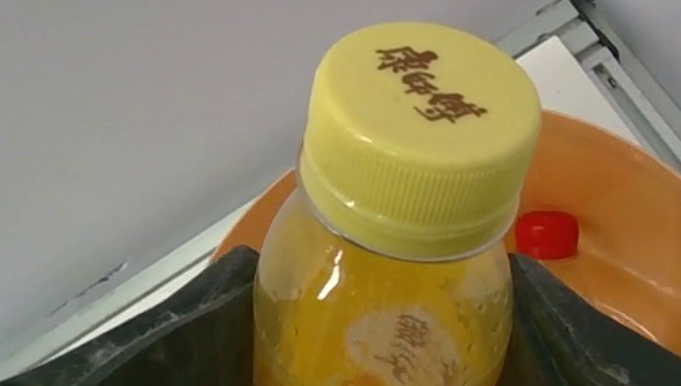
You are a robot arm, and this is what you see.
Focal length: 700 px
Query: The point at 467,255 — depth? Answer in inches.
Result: 3.9 inches.
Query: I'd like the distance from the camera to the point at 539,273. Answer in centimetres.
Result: 12.2 centimetres.
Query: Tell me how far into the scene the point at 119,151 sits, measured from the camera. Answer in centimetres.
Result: 52.6 centimetres.
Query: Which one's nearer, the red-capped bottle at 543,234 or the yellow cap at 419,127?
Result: The yellow cap.
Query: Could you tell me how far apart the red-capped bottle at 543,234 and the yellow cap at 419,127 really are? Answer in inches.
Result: 10.8 inches.
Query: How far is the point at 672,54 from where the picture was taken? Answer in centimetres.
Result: 47.5 centimetres.
